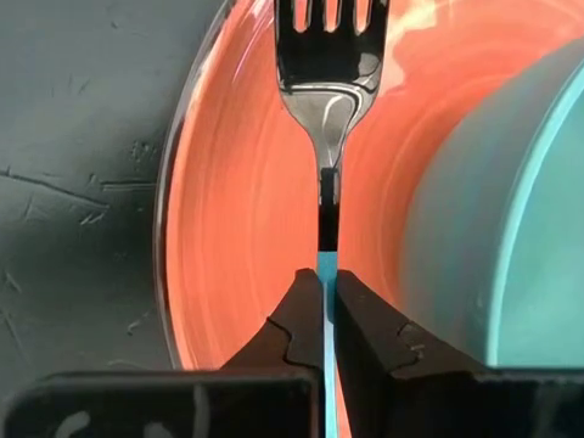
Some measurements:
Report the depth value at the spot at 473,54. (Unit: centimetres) 15.2
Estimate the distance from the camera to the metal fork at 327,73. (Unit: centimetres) 8.7
